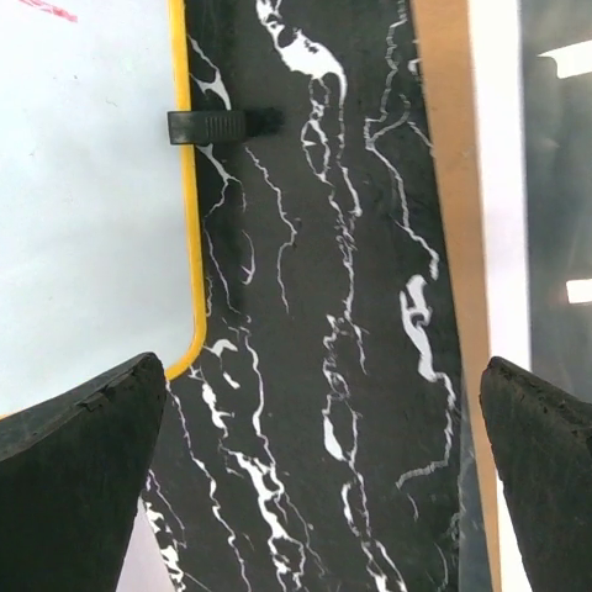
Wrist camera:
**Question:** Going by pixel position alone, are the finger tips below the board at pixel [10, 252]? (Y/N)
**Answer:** Y

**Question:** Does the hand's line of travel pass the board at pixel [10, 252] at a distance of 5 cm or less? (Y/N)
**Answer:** N

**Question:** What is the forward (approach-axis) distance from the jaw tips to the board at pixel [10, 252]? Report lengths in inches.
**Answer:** About 2.4 in

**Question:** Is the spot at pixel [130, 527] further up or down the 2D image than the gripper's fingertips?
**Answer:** Down

